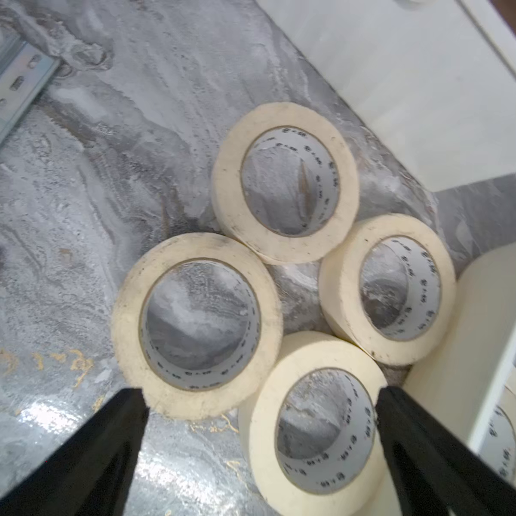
the tape roll at column 283, row 124 span across (cm):
11.3
